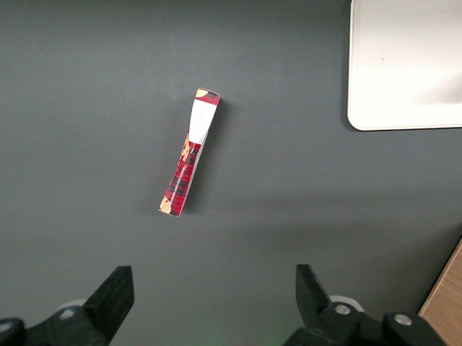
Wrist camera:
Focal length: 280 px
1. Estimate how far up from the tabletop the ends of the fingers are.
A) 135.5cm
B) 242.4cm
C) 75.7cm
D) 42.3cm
D
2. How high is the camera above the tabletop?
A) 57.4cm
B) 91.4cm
A
